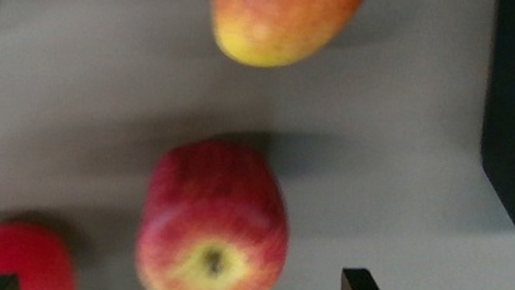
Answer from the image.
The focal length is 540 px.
If the apple were nudged slightly to the right from the camera's view, would the apple and the plain red fruit at [46, 279] end up closer together or further apart?
A. closer together B. further apart
Answer: B
If the photo is cropped starting at the lower edge, would the apple be removed before the plain red fruit at [46, 279]?
A. yes B. no
Answer: B
If each object's y is its pixel distance from the top edge of the image, which is farther from zero, the apple or the plain red fruit at [46, 279]?
A. the apple B. the plain red fruit
Answer: B
After rotating the frame by 180°, which direction from the plain red fruit at [46, 279], right or left, would you look to find the apple?
A. right B. left
Answer: B
